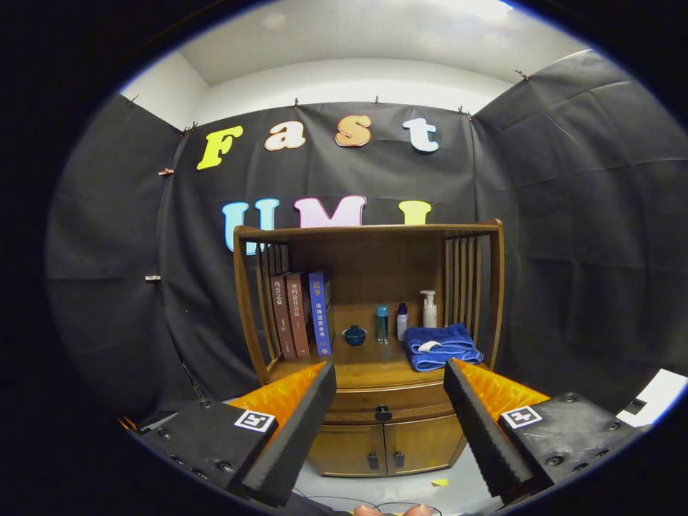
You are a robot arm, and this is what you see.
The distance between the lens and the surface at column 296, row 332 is 61.7 cm.
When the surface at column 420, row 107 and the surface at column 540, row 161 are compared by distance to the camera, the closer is the surface at column 540, row 161.
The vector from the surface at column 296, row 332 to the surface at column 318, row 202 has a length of 68.6 cm.
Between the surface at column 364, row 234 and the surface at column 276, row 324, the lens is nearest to the surface at column 364, row 234.
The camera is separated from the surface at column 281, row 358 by 58.7 cm.
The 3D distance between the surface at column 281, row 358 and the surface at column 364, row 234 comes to 44.7 cm.
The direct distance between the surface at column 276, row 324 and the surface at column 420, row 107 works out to 147.3 cm.
